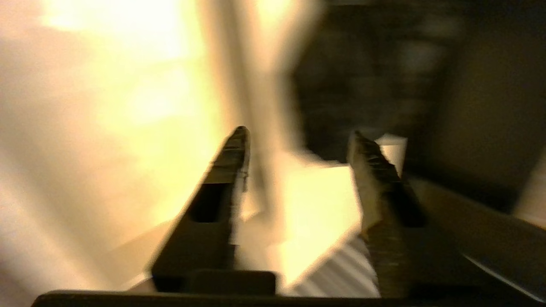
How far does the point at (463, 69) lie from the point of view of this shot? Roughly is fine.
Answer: 47 centimetres
